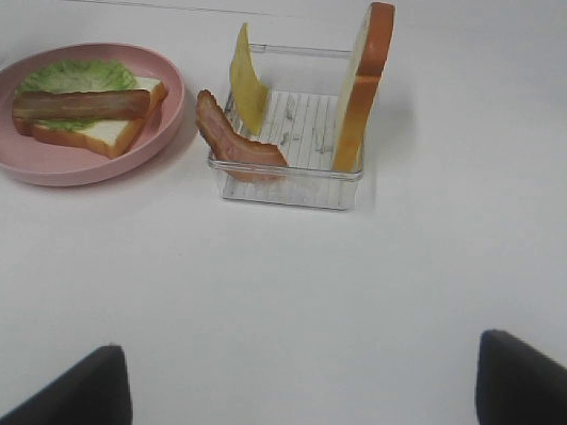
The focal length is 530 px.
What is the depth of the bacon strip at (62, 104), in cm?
49.5
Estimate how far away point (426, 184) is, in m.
0.500
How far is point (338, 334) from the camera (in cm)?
39.6
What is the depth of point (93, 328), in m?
0.397
